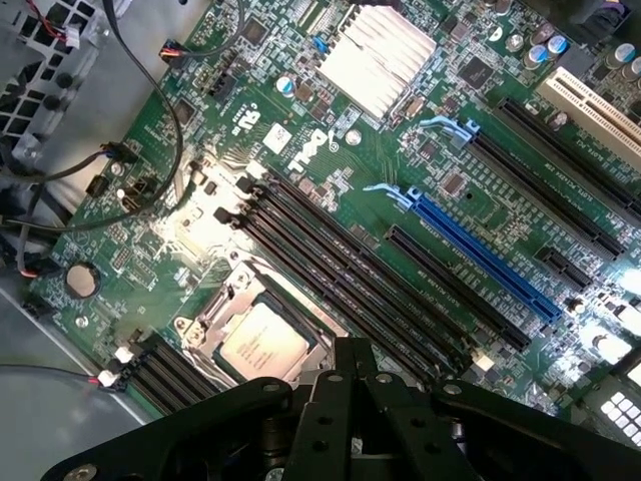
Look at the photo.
Question: Judging by the image, how wide do you think the cpu is? A rough figure will do.
Answer: About 4 cm.

Question: Report the depth value at the motherboard. A rough figure will do.
Answer: About 21 cm.

Question: depth of the cpu
A rough figure will do.
Answer: About 22 cm.

